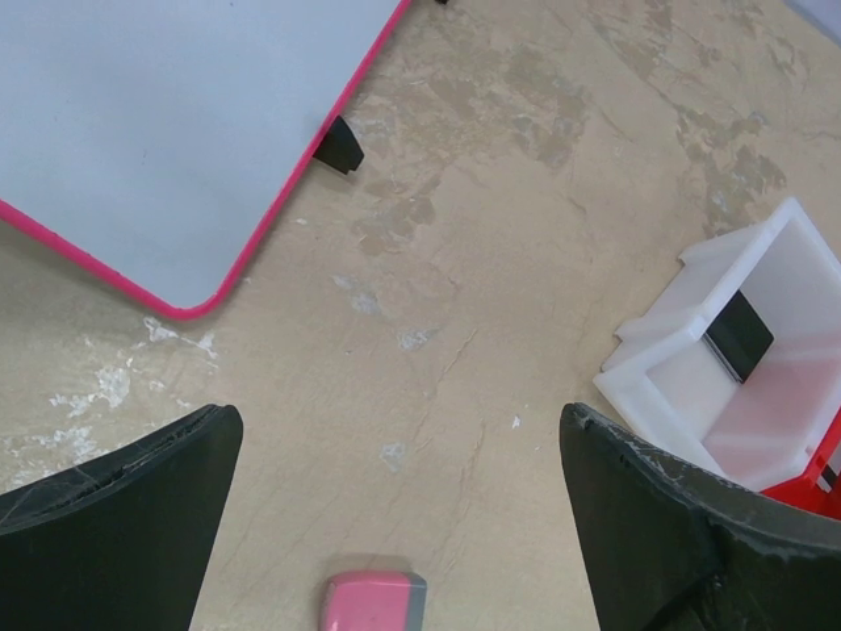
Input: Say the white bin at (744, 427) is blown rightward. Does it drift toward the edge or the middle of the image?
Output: the edge
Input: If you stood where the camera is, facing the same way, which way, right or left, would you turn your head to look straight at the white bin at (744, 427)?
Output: right
